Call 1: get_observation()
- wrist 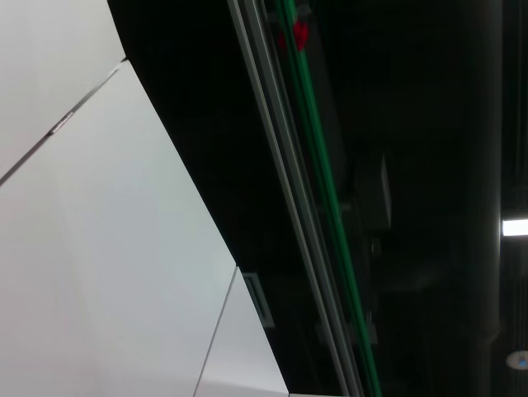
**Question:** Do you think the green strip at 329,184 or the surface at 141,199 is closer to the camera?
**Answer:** It looks like the surface at 141,199 is nearer.

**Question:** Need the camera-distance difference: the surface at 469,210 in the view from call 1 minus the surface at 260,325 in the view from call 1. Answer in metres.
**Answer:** The gap is 1.52m.

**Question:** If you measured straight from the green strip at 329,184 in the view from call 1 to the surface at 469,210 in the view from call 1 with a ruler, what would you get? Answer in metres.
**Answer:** Looks like 0.82m.

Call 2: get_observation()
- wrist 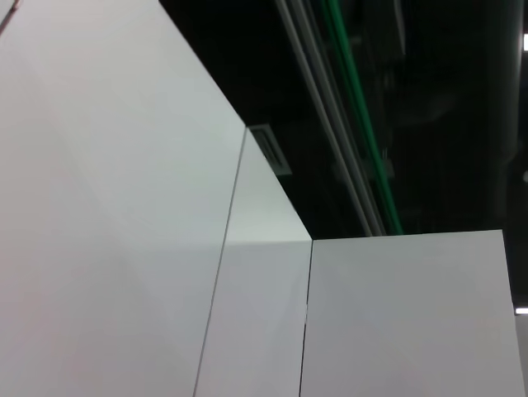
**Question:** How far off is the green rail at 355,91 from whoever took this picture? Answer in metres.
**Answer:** I'd say 2.31m.

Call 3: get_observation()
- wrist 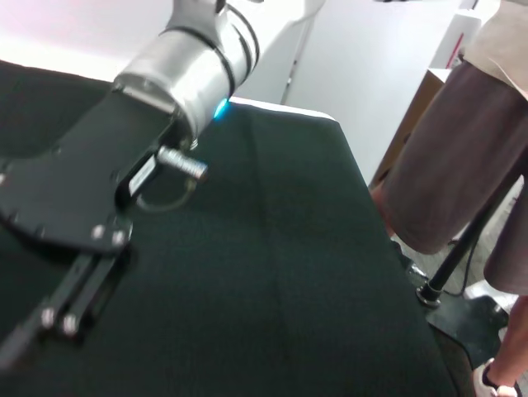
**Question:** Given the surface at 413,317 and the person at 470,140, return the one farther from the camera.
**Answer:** The more distant is the person at 470,140.

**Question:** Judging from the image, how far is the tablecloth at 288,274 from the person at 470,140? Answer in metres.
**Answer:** Roughly 0.50m.

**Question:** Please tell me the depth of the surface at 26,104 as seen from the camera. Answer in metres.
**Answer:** That's 0.63m.

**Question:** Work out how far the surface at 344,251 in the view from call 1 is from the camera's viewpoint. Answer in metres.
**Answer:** It's 2.39m away.

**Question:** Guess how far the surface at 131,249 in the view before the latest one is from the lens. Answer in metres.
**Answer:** The camera is 0.53m from the surface at 131,249 in the view before the latest one.

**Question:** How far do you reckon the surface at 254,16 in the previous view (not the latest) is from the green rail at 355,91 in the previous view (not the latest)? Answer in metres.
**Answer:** About 0.57m.

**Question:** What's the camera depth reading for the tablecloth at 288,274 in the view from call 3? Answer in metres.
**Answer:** Estimated at 0.51m.

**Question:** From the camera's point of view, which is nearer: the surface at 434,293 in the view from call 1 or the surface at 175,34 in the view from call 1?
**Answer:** The surface at 175,34 in the view from call 1 is closer to the camera.

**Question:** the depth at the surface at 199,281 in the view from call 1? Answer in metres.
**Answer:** It's 0.74m away.

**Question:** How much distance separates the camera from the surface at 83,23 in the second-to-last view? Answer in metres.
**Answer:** 0.53m, roughly.

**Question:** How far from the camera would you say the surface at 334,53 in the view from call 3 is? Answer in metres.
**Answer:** It's roughly 1.09m from the lens.

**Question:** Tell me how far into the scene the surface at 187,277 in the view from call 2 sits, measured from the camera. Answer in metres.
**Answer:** Approximately 0.61m.

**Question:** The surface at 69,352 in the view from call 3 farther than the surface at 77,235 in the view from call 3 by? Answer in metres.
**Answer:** Approximately 0.14m.

